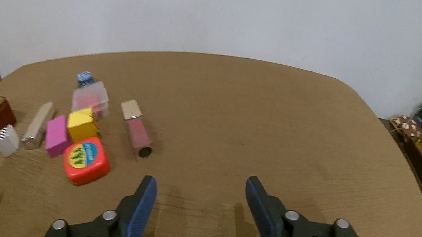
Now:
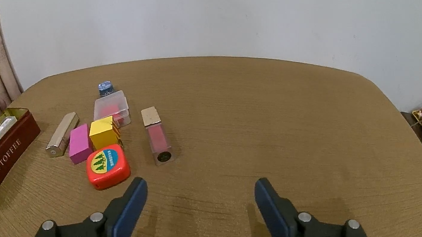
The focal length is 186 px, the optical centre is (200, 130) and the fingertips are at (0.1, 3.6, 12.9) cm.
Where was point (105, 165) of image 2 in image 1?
[84, 159]
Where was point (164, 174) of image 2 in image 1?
[145, 169]
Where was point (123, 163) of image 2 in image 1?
[102, 157]
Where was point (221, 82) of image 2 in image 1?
[203, 78]
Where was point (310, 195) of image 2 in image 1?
[289, 193]
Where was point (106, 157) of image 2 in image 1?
[84, 150]
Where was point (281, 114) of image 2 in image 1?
[261, 112]
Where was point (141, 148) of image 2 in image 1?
[120, 142]
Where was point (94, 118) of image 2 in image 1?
[72, 109]
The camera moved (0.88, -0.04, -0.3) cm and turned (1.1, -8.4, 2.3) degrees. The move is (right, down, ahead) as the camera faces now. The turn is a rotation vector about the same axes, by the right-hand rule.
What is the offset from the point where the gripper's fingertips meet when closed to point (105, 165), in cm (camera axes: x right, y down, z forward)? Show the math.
Match in image 1: (84, 159)
Lens distortion: too large to triangulate
Depth by eye ≈ 16.7 cm
Right of the camera ≈ -9.5 cm
Down from the camera ≈ 3.5 cm
Offset = (right, down, depth) - fingertips = (-9.5, 3.5, 16.7) - (0.1, 3.6, 12.9) = (-9.6, -0.1, 3.8) cm
Between the fingers? no
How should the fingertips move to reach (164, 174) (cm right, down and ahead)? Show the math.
Match in image 1: (145, 169)
Lens distortion: too large to triangulate
Depth by eye ≈ 18.2 cm
Right of the camera = (x - centre x) * depth / focal length = (164 - 200) * 18.2 / 186 = -3.5 cm
Down from the camera = (y - centre y) * depth / focal length = (174 - 130) * 18.2 / 186 = 4.3 cm
Offset = (right, down, depth) - fingertips = (-3.5, 4.3, 18.2) - (0.1, 3.6, 12.9) = (-3.6, 0.7, 5.3) cm
Between the fingers? no
